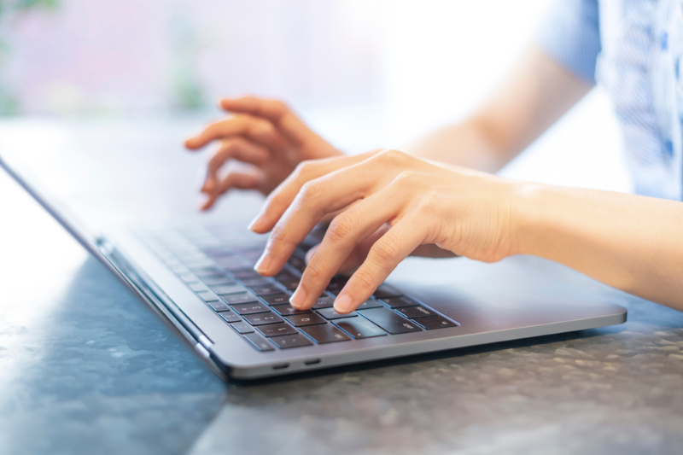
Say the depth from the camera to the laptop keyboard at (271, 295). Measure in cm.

53.6

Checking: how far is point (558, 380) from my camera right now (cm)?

45.4

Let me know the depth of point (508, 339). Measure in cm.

48.7

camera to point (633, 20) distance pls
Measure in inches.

31.1

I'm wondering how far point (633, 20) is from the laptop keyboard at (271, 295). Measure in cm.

46.2

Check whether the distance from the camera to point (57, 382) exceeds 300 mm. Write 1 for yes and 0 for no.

1

